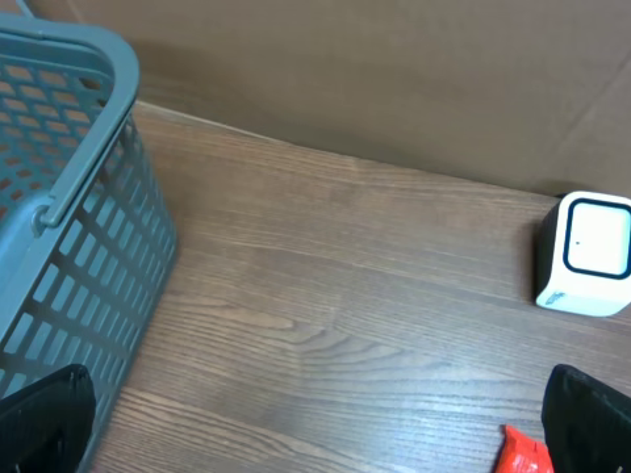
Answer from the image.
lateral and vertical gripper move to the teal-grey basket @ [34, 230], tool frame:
Left 18.1 cm and down 4.5 cm.
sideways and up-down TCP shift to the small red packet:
Right 21.3 cm and down 31.9 cm.
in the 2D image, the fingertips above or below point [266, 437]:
Above.
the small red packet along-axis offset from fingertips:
22.4 cm.
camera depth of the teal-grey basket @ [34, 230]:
27.6 cm.
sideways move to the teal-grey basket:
Left 18.1 cm.
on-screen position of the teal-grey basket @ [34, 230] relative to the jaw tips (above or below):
Above.
